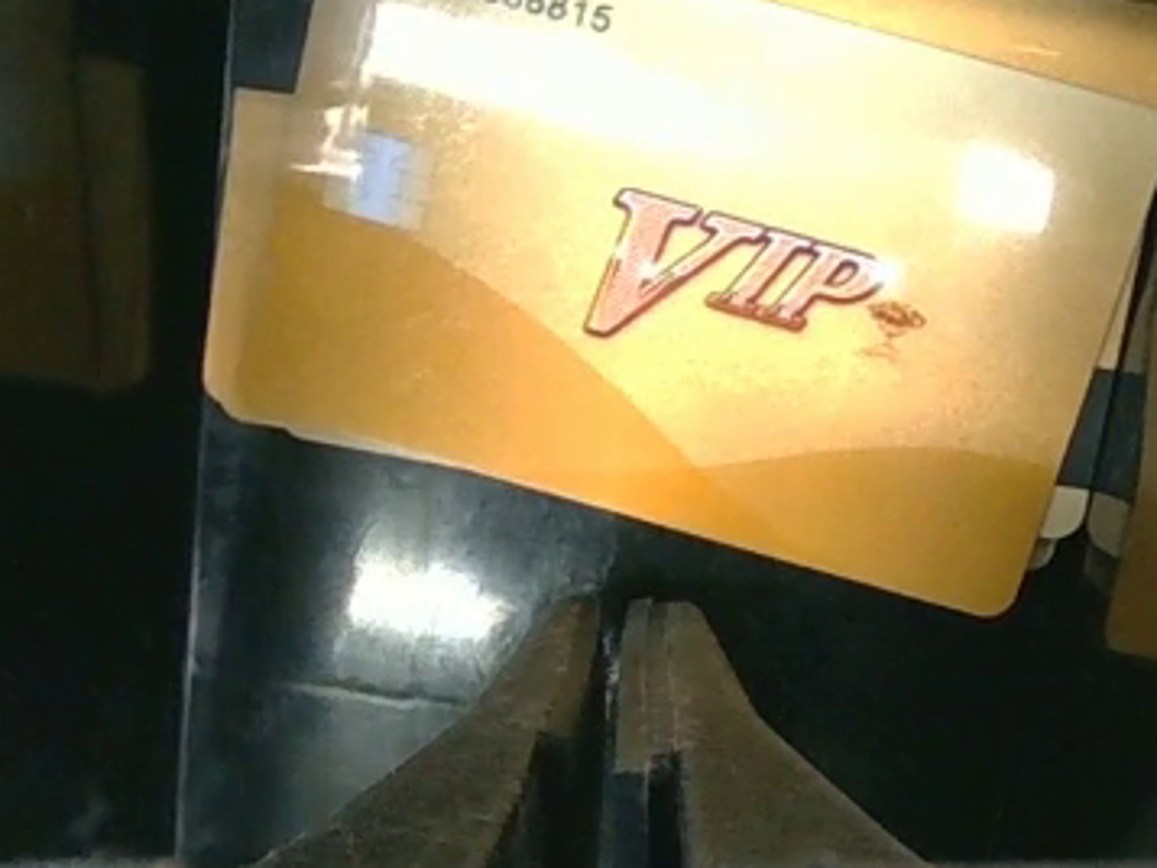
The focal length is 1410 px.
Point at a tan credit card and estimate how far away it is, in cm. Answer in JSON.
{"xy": [1090, 40], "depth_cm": 13.0}
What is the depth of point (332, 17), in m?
0.137
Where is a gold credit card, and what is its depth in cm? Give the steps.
Position in the image: (678, 257)
Endpoints: (242, 138), (1090, 367)
Span in pixels = √((1090 − 242)² + (367 − 138)²) = 878 px
Physical span ≈ 8.7 cm
Distance = focal length × physical span ÷ span in pixels = 1410 × 8.7 ÷ 878 = 14.0 cm
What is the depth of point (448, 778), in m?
0.094
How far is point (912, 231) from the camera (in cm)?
13.6
